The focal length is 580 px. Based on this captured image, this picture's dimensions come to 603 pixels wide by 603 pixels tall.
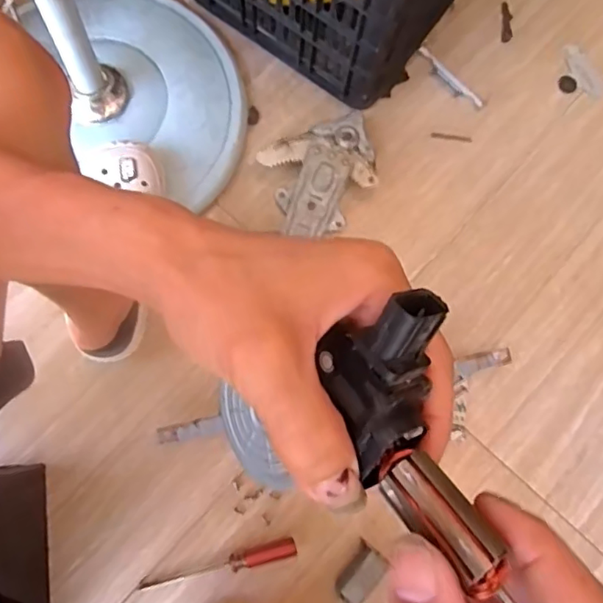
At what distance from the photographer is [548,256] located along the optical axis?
2.648 feet

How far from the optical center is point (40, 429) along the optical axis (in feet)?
2.351

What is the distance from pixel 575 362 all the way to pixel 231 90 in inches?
23.39

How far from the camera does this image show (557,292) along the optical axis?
80.0 centimetres

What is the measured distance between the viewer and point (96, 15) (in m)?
0.791

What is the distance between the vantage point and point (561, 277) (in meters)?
0.804

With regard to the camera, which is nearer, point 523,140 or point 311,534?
point 311,534

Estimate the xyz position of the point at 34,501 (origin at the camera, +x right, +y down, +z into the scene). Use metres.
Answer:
(-0.309, 0.231, 0.665)

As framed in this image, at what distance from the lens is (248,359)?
0.603ft

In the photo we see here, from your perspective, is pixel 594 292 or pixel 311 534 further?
pixel 594 292

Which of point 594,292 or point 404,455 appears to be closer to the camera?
point 404,455

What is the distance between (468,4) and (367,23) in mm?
310

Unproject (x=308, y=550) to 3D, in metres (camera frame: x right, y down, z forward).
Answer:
(0.009, 0.305, 0.706)

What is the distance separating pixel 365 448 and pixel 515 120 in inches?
30.37

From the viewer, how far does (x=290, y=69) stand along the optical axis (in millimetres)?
824

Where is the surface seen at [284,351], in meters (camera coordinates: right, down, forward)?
(-0.005, 0.016, 0.185)

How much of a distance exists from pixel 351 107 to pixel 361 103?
1.5cm

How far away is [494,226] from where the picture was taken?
31.93 inches

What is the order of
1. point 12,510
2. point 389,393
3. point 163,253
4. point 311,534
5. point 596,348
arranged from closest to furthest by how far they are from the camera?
point 389,393 < point 163,253 < point 12,510 < point 311,534 < point 596,348

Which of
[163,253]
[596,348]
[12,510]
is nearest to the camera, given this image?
[163,253]

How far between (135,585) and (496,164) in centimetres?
73.5

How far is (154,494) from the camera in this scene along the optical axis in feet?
2.341

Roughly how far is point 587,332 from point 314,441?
721mm
